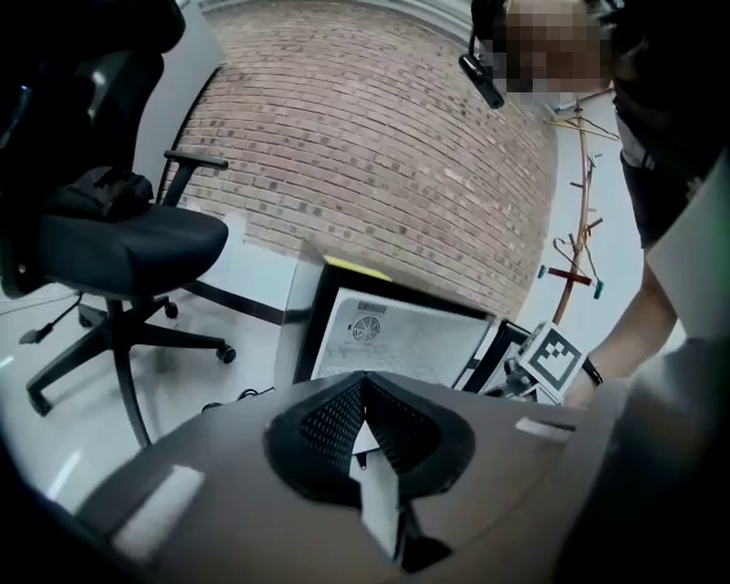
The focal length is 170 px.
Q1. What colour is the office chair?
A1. The office chair is black.

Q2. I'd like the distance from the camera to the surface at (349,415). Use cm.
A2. 9 centimetres

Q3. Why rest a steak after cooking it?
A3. Resting lets the juices settle back into the meat, so less runs out when it's cut.

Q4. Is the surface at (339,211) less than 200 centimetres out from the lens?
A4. yes

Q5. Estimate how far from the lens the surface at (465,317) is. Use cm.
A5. 29 centimetres

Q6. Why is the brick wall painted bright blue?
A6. It isn't blue; the bricks are brownish.

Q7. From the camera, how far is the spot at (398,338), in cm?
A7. 53 centimetres

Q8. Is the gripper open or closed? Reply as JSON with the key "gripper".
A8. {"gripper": "open"}

